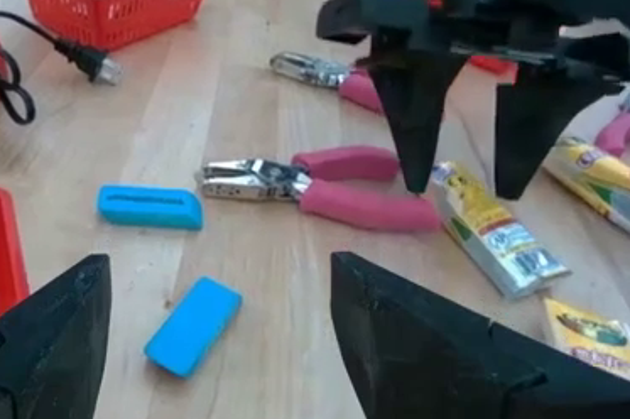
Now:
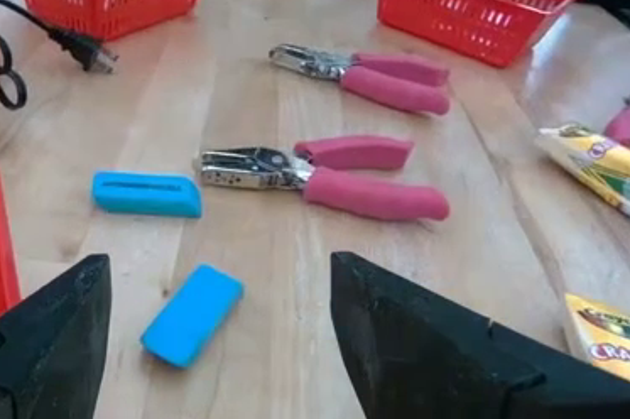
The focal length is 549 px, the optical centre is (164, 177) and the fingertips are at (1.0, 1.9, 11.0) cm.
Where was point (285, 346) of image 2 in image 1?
[281, 355]
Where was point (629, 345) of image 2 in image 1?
[601, 349]
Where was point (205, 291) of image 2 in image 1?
[205, 302]
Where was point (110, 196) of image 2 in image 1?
[115, 210]
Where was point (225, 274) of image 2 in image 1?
[224, 286]
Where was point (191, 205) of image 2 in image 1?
[192, 218]
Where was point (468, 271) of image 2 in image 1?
[457, 280]
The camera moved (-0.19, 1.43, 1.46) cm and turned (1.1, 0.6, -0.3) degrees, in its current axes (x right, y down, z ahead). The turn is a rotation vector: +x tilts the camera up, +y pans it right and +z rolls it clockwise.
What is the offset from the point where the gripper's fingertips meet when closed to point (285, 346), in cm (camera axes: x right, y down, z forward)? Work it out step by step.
Match in image 1: (281, 355)
Lens distortion: small
With the camera's turn undone = (281, 355) rotated by (-1.1, -0.6, 0.3) degrees = (275, 367)
Shift in y = 367 - 346 = 21 px
Pixels from centre = 367 - 177 = 190 px
Depth = (focal length · move down - pixels from centre · move ahead) / shift = (549 · 1.43 - 190 · 1.46) / 21 = (785.07 - 277.4) / 21 = 507.67 / 21 = 24.2 cm
Right of the camera = (x - centre x) · depth / focal length = (285 - 164) · 24.2 / 549 = 5.3 cm
Down from the camera = (y - centre y) · depth / focal length = (346 - 177) · 24.2 / 549 = 7.4 cm
Offset = (right, down, depth) - fingertips = (5.3, 7.4, 24.2) - (1.0, 1.9, 11.0) = (4.3, 5.5, 13.2) cm
Between the fingers? no
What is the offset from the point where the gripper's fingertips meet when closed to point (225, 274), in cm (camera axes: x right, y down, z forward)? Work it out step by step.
Match in image 1: (224, 286)
Lens distortion: small
With the camera's turn undone = (224, 286) rotated by (-1.1, -0.6, 0.3) degrees = (218, 297)
Shift in y = 297 - 274 = 23 px
Pixels from centre = 297 - 177 = 120 px
Depth = (focal length · move down - pixels from centre · move ahead) / shift = (549 · 1.43 - 120 · 1.46) / 23 = (785.07 - 175.2) / 23 = 609.87 / 23 = 26.5 cm
Right of the camera = (x - centre x) · depth / focal length = (225 - 164) · 26.5 / 549 = 2.9 cm
Down from the camera = (y - centre y) · depth / focal length = (274 - 177) · 26.5 / 549 = 4.7 cm
Offset = (right, down, depth) - fingertips = (2.9, 4.7, 26.5) - (1.0, 1.9, 11.0) = (1.9, 2.8, 15.5) cm
Between the fingers? no
